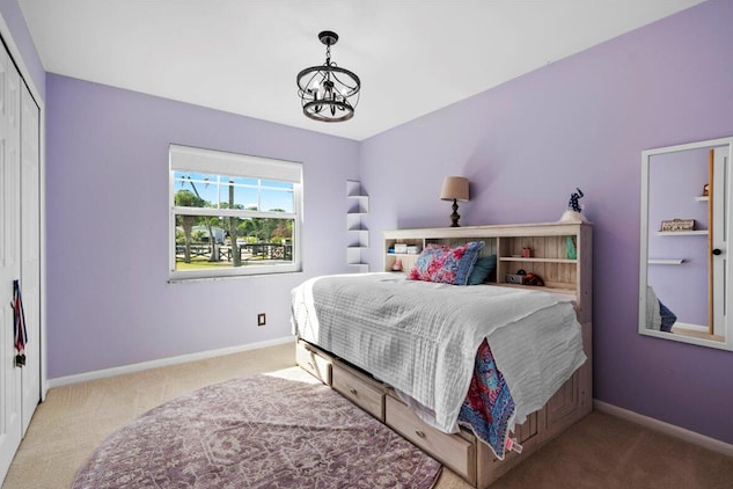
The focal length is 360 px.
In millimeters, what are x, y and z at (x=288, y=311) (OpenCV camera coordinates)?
(-876, 752, 4078)

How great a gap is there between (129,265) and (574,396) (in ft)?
11.7

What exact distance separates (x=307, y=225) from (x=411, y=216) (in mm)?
1212

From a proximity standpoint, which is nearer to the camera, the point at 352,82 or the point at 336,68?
the point at 336,68

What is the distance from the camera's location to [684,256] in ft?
6.90

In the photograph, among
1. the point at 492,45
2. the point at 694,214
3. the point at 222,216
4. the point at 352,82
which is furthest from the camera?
the point at 222,216

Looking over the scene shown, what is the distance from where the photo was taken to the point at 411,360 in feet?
6.31

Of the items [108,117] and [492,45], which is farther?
[108,117]

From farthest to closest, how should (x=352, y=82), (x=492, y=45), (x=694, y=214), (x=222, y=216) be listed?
(x=222, y=216)
(x=352, y=82)
(x=492, y=45)
(x=694, y=214)

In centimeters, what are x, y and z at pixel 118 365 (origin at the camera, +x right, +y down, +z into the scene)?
(-211, 103, 308)

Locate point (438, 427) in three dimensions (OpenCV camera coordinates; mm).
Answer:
(348, 884, 1749)

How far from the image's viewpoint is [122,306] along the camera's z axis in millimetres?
3098

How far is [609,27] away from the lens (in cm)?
224

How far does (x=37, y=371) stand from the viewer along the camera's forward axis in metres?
2.53

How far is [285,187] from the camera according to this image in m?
4.16

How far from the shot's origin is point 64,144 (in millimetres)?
2843

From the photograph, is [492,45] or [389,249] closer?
[492,45]

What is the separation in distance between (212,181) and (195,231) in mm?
531

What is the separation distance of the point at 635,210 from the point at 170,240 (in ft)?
12.1

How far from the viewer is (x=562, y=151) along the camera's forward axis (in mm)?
2622

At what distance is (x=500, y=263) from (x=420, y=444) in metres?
1.53

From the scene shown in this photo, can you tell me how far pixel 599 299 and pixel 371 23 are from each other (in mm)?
2316

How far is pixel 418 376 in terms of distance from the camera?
6.14 ft
